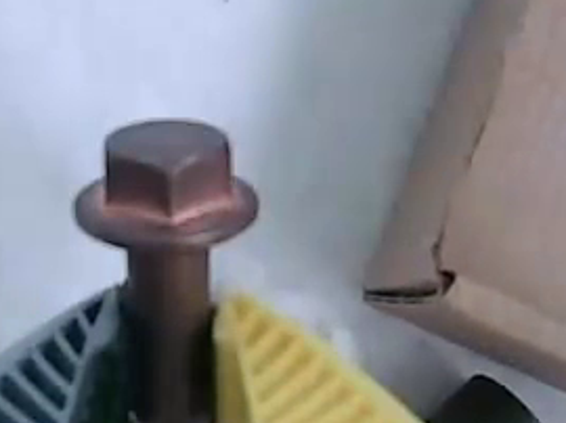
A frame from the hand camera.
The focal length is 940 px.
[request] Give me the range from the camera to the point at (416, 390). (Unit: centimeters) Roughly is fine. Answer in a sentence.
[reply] From where the picture was taken, the point at (416, 390) is about 19 centimeters away.
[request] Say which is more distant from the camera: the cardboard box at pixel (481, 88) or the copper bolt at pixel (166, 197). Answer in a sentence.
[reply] From the camera's viewpoint, the farther of the cardboard box at pixel (481, 88) and the copper bolt at pixel (166, 197) is the cardboard box.
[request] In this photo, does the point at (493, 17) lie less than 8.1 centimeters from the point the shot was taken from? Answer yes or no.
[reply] no
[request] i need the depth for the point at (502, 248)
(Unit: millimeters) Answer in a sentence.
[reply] The estimated depth of the point at (502, 248) from the camera is 199 millimeters.
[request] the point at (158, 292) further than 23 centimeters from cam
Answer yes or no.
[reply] no
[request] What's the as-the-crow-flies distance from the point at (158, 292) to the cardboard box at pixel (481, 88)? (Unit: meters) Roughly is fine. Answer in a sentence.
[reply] The actual distance between the point at (158, 292) and the cardboard box at pixel (481, 88) is close to 0.08 meters.
